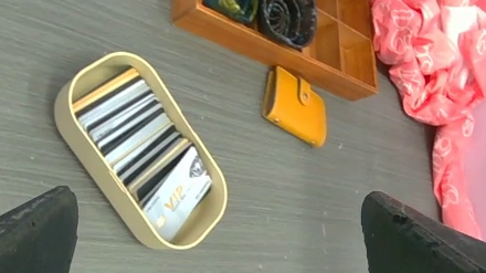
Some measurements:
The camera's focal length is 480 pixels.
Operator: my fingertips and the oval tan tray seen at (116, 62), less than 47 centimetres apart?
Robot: Yes
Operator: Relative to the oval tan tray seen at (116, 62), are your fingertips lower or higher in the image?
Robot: Lower
